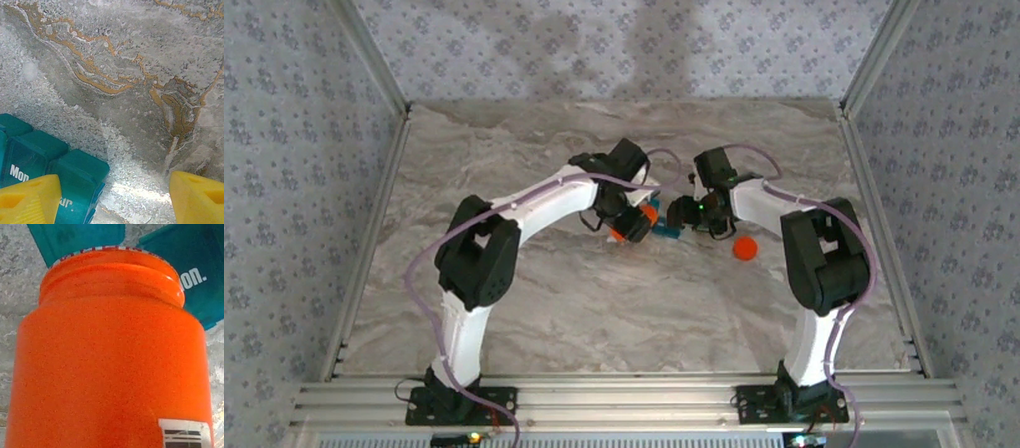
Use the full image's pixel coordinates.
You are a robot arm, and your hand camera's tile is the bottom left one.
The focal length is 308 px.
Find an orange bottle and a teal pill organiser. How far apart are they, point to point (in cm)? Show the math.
Orange bottle: pixel (99, 372), depth: about 6.1 cm
Teal pill organiser: pixel (193, 261), depth: about 11.1 cm
Offset across the image: about 5.2 cm
Depth offset = 11.1 - 6.1 = 5.0 cm
Straight-line distance = sqrt(offset across the image^2 + depth offset^2) = sqrt(5.2^2 + 5.0^2) = 7.2 cm
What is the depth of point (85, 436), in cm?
5.7
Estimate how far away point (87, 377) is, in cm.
6.1
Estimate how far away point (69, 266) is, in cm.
7.5
